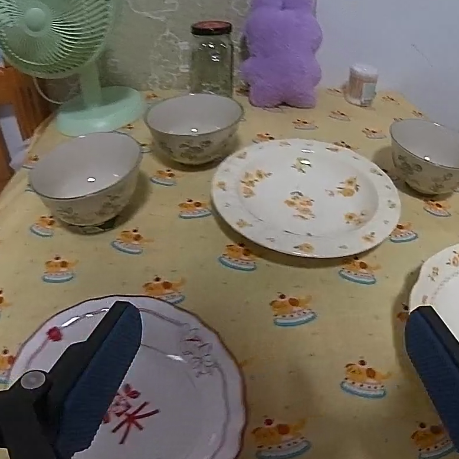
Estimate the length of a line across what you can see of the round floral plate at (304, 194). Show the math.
True size ≈ 20.3 cm
Opposite edges: (211, 187), (400, 210)
Size in the image = √((400 − 211)² + (210 − 187)²) = 190 px
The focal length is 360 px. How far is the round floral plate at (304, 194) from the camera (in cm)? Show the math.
Depth = focal length × true size / size in the image = 360 × 20.3 / 190 = 38.5 cm
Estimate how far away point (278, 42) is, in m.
0.569
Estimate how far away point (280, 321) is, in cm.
29.6
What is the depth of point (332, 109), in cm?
63.9
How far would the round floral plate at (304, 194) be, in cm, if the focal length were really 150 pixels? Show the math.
Depth = focal length × true size / size in the image = 150 × 20.3 / 190 = 16.0 cm
